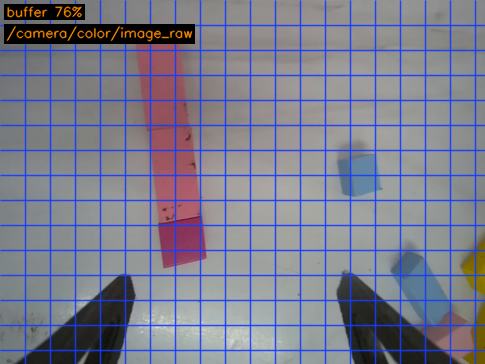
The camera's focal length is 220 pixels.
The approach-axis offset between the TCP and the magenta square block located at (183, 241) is 5.1 cm.
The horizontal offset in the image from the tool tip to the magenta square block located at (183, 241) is 3.8 cm left.
